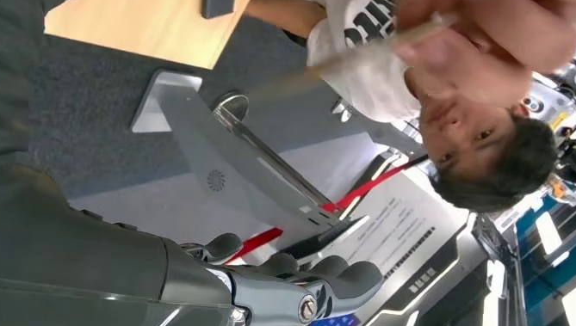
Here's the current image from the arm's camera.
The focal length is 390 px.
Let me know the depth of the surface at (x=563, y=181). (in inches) About 76.0 inches.
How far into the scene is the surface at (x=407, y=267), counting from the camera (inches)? About 348.9 inches.
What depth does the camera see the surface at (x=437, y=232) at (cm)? About 846.1 centimeters.
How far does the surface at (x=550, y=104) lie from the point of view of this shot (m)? About 1.806 meters.
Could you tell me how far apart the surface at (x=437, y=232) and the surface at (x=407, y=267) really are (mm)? About 1102 millimeters.
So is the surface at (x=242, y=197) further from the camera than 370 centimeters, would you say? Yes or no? No.
